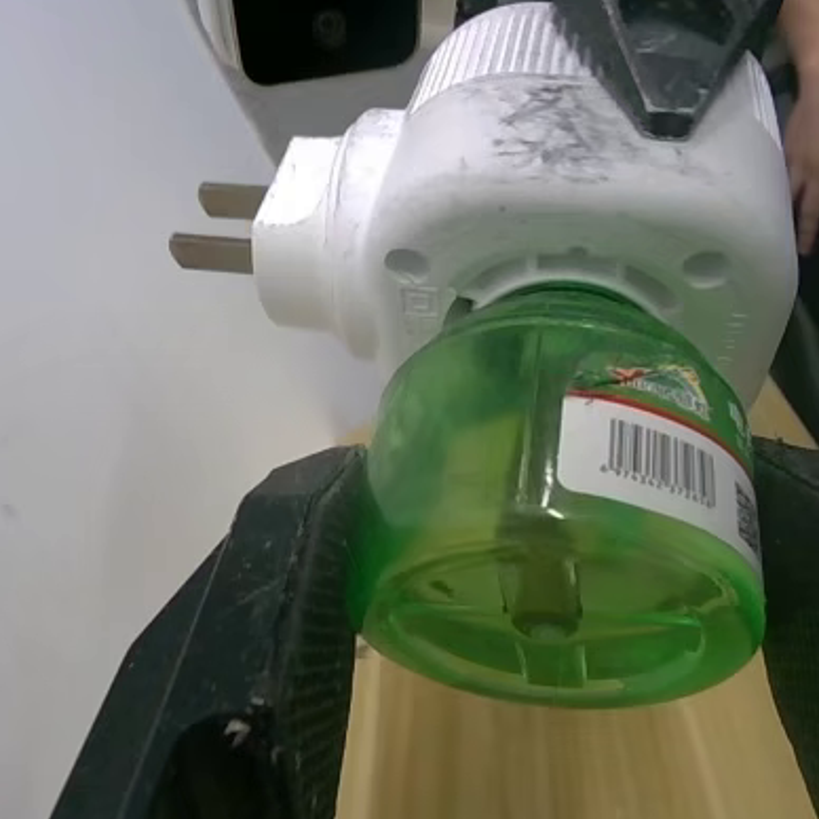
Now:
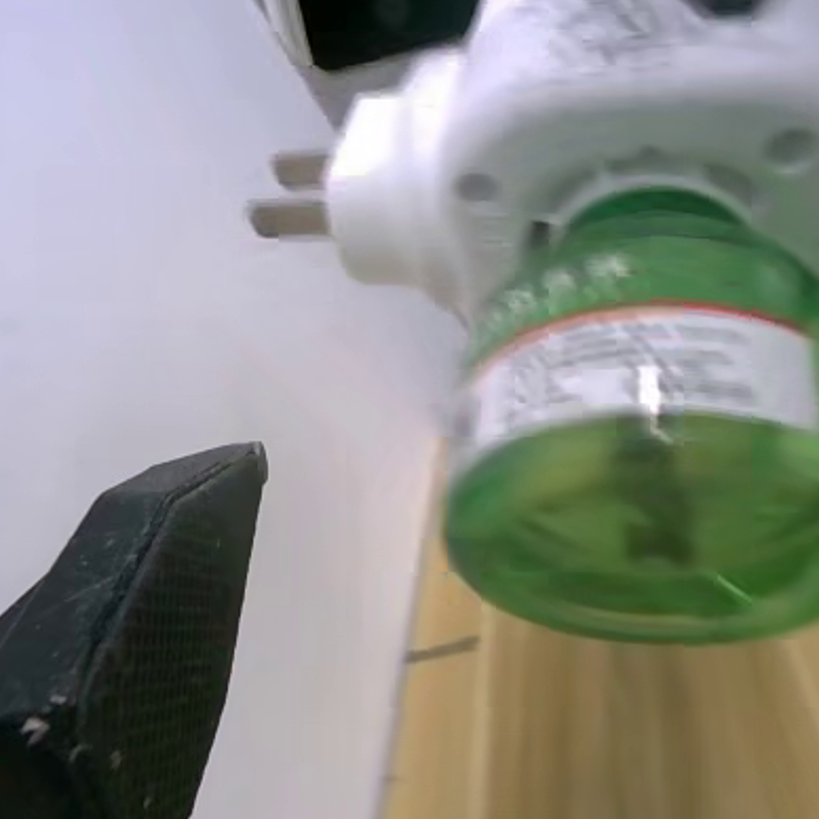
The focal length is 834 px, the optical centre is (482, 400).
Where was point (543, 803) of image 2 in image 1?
[421, 813]
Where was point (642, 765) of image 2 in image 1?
[520, 777]
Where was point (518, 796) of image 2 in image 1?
[396, 806]
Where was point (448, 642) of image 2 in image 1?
hidden
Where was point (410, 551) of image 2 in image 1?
hidden
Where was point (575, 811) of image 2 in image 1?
out of view
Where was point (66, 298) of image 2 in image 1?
out of view
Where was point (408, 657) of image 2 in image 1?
hidden
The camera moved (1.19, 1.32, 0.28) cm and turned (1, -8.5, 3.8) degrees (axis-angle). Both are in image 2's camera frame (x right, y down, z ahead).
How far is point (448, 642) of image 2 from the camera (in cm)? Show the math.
Match in image 1: hidden, so can't triangulate
Depth ≈ 45.0 cm
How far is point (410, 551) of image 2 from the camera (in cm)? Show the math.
Match in image 1: hidden, so can't triangulate
Depth ≈ 51.0 cm
